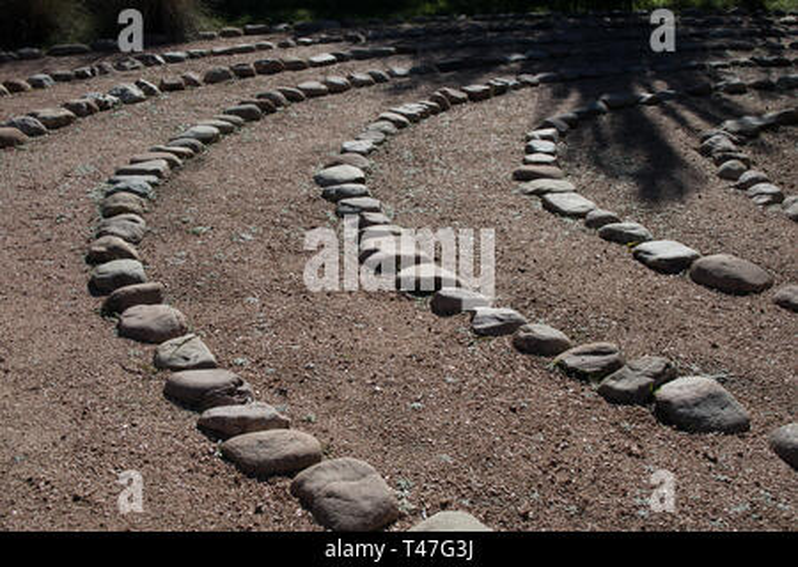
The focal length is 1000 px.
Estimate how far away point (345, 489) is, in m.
3.156
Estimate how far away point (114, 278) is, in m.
4.715
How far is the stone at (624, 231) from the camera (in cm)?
546.5
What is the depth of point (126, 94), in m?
7.957
